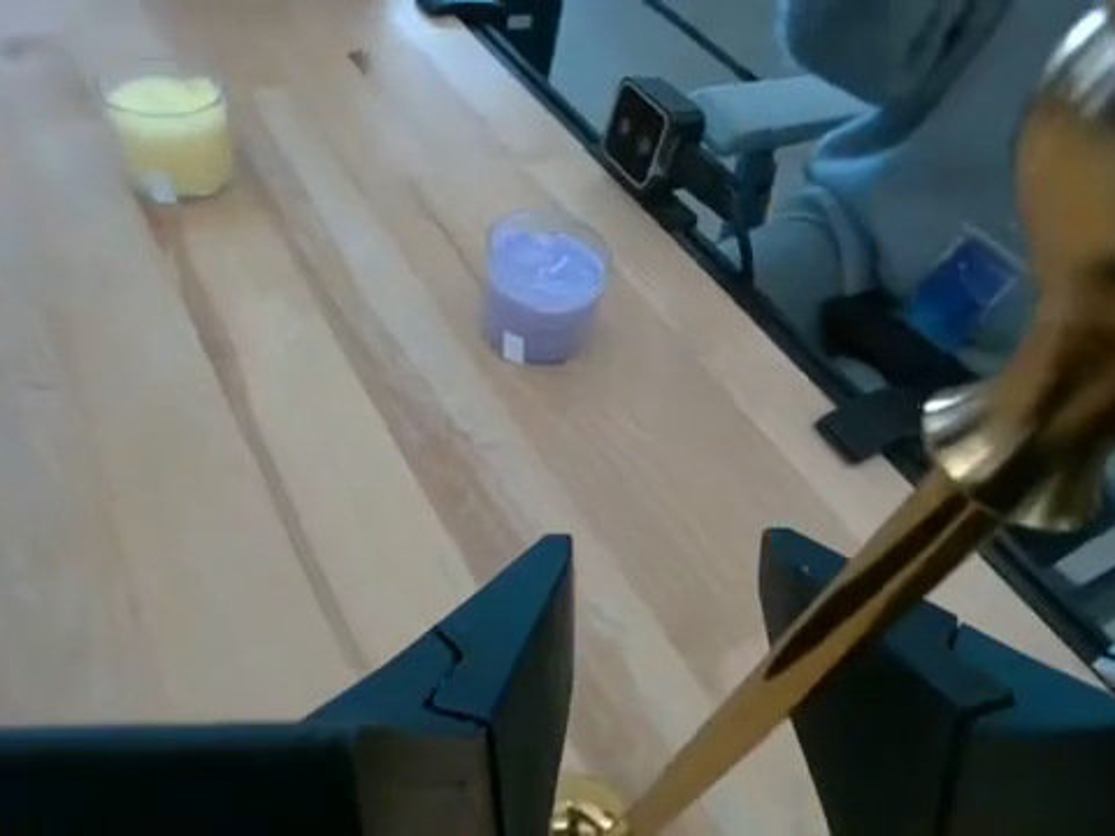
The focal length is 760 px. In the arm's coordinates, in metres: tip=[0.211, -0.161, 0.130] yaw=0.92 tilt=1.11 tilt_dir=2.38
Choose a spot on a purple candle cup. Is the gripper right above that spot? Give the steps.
Purple candle cup: at (547, 251)
Spot straight below the gripper: (523, 822)
Gap right in the picture ≈ -0.011 m, ignoring height (the point only appears right of the landing spot because of the viewpoint)
Gap up in the picture ≈ 0.204 m
Picture right, in the arm's axes = (cos(yaw), sin(yaw)) = (cos(0.92), sin(0.92)) = (0.606, 0.796)
Picture up, in the arm's axes = (-sin(yaw), cos(yaw)) = (-0.796, 0.606)
Move = gap right × picture right + gap up × picture up = -0.011 × (0.606, 0.796) + 0.204 × (-0.796, 0.606) = (-0.169, 0.115) m
Goal = tip + move = (0.211, -0.161) + (-0.169, 0.115) = (0.042, -0.046) m
Length of the move = √((-0.169)² + 0.115²) = 0.204 m
Lined up (within 0.02 m)? 0.204 ≥ 0.02, so no
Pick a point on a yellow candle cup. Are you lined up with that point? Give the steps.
Yellow candle cup: at (163, 107)
Spot straight below the gripper: (523, 822)
Gap right in the picture ≈ -0.179 m
Gap up in the picture ≈ 0.253 m
Picture right, in the arm's axes = (cos(yaw), sin(yaw)) = (cos(0.92), sin(0.92)) = (0.606, 0.796)
Picture up, in the arm's axes = (-sin(yaw), cos(yaw)) = (-0.796, 0.606)
Move = gap right × picture right + gap up × picture up = -0.179 × (0.606, 0.796) + 0.253 × (-0.796, 0.606) = (-0.310, 0.011) m
Goal = tip + move = (0.211, -0.161) + (-0.310, 0.011) = (-0.099, -0.150) m
Length of the move = √((-0.310)² + 0.011²) = 0.310 m
Lined up (within 0.02 m)? 0.310 ≥ 0.02, so no
